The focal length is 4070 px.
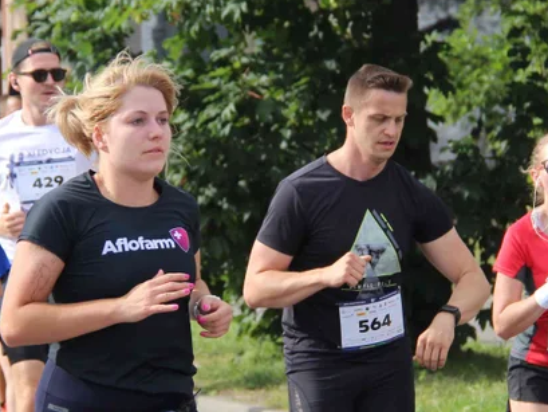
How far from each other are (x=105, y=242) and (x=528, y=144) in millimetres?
17247

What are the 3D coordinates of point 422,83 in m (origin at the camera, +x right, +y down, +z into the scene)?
(0.98, -0.80, 26.88)

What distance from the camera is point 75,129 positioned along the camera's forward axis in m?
10.5

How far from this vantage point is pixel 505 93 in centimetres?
2716

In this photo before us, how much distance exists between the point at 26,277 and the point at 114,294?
22 cm

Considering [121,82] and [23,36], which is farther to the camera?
[23,36]

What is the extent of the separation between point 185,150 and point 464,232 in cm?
204

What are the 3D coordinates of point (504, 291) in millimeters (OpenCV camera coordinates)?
(802, 299, 14195)

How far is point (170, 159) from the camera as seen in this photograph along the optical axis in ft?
87.5

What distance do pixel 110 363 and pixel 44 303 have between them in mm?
223

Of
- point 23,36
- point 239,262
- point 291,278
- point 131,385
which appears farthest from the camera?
point 23,36

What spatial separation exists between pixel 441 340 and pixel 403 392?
568 mm

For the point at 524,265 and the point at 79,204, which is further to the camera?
the point at 524,265

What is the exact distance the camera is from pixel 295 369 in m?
13.5

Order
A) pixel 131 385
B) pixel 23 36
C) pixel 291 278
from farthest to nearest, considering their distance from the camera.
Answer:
pixel 23 36 > pixel 291 278 > pixel 131 385

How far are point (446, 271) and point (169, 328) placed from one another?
3298 millimetres

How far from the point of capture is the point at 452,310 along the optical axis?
13127 mm

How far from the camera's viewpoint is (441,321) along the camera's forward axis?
42.6ft

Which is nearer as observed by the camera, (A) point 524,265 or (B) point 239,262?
(A) point 524,265

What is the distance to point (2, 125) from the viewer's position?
17.7 meters

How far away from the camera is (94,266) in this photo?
10141 mm

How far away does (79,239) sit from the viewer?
33.3 feet

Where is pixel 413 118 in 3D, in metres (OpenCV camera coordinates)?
(0.93, -0.58, 27.15)
